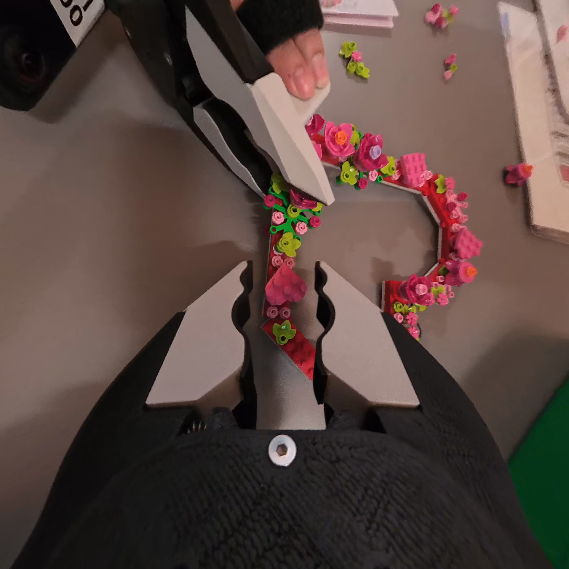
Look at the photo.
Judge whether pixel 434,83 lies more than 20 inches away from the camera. No
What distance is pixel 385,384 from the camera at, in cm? Roughly 6.7 centimeters.
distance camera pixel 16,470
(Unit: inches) Pixel 16,470 sits about 5.0 inches away.
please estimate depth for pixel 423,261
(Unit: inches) The depth is 8.1 inches.
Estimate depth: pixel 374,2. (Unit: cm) Roughly 23.4 centimeters.
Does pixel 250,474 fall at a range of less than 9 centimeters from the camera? Yes
